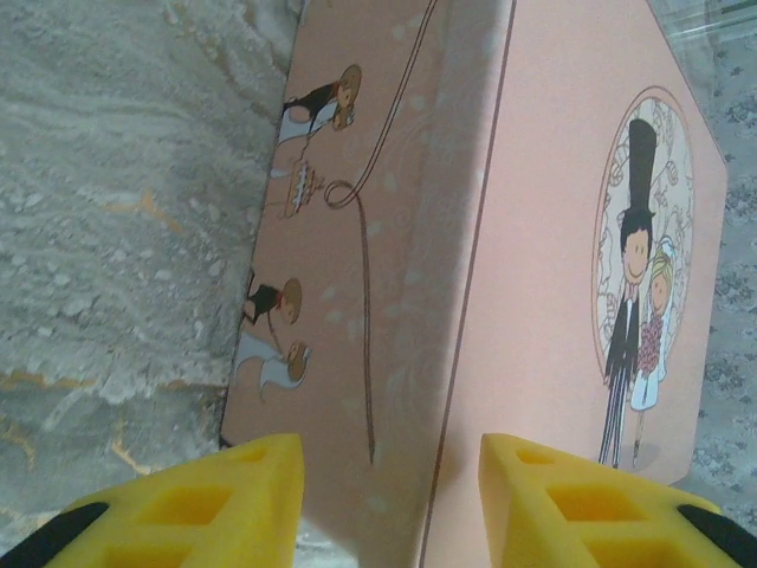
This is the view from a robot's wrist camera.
Please estimate the fingertips' distance from the box at x=532, y=237. Use centimeters. -> approximately 5.9 centimeters
